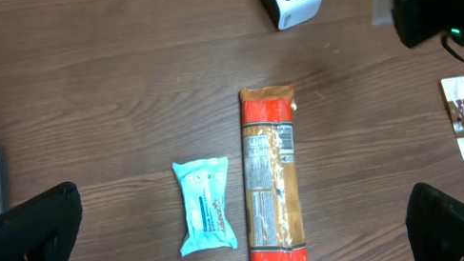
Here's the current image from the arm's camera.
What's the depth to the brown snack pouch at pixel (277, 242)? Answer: 43.4 centimetres
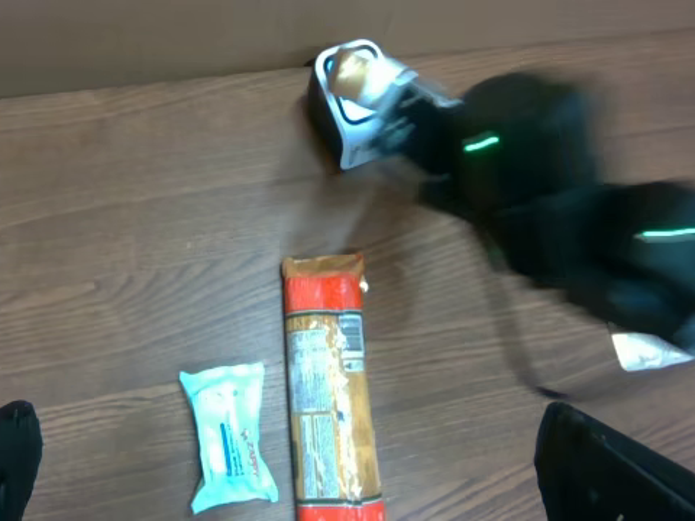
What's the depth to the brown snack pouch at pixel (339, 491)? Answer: 43.4 centimetres
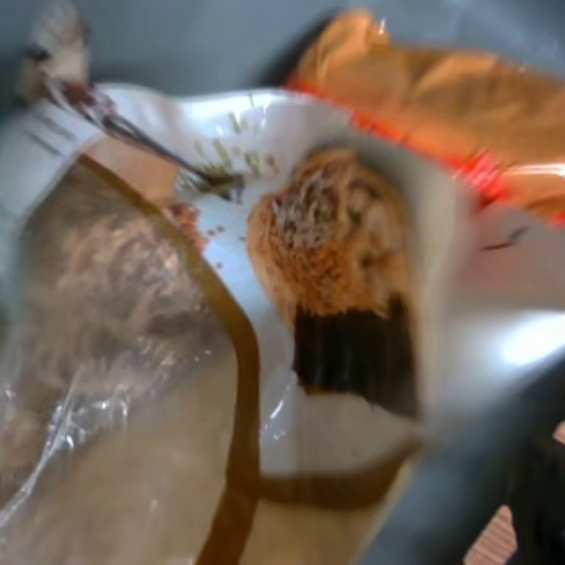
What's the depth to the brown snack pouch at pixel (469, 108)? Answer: 13.5 centimetres
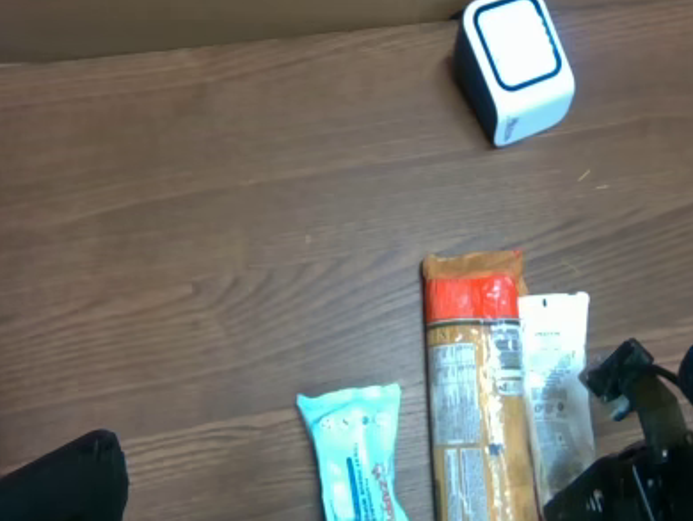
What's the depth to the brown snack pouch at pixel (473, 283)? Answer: 50.6 centimetres
